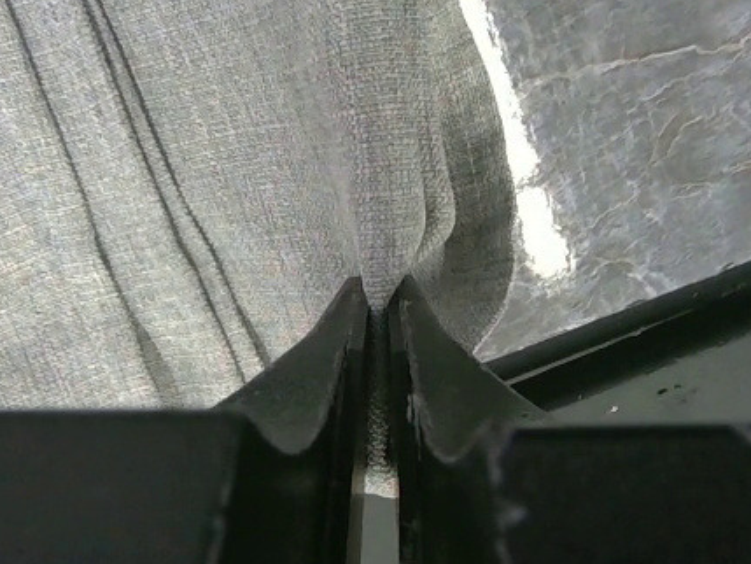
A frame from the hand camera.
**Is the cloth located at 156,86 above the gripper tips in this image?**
Yes

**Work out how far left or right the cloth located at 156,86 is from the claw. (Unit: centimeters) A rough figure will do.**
Left 5 cm

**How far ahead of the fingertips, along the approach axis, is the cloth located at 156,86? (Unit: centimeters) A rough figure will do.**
4 cm

